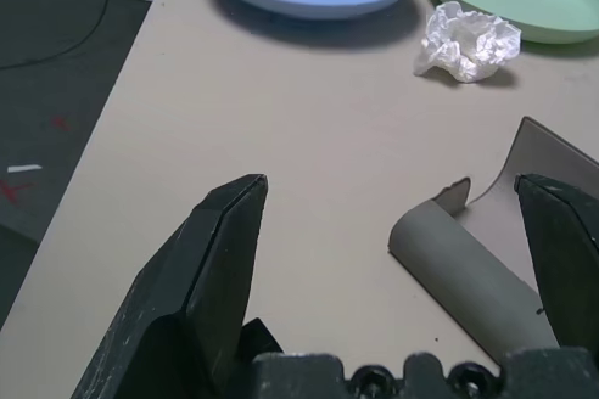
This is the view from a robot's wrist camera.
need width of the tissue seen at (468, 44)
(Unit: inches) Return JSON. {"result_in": 2.4}
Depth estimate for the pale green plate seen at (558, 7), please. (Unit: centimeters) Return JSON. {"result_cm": 49.6}
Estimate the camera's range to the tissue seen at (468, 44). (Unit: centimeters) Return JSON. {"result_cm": 36.6}
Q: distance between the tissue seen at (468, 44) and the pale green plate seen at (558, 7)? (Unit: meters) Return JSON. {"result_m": 0.194}
